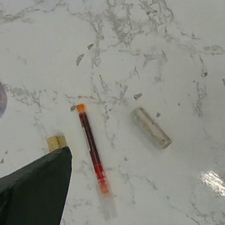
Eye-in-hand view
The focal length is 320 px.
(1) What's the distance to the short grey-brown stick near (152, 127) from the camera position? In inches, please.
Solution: The short grey-brown stick near (152, 127) sits about 13.9 in away.
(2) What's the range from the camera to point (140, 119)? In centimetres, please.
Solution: Approximately 35.7 cm.
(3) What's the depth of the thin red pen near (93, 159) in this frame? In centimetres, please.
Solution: Maybe 39.1 cm.
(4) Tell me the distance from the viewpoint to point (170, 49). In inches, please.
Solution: The depth is 14.6 in.
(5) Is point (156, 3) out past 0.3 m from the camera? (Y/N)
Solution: Y
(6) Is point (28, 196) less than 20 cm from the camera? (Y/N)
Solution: Y
